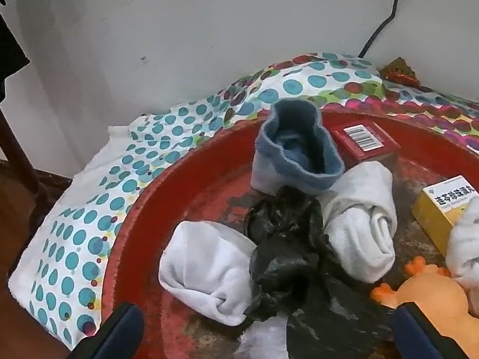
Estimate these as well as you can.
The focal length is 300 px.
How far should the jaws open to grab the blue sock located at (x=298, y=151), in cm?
That'd be about 5 cm.
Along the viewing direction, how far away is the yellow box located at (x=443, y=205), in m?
That's 0.20 m.
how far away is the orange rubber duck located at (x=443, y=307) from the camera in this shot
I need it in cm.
The depth is 13 cm.
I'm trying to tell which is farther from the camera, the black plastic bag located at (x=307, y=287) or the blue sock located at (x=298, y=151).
The blue sock is the farther one.
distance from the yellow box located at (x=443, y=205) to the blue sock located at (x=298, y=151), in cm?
Around 12 cm, point to point.
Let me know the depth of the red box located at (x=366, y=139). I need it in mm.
Around 223 mm.
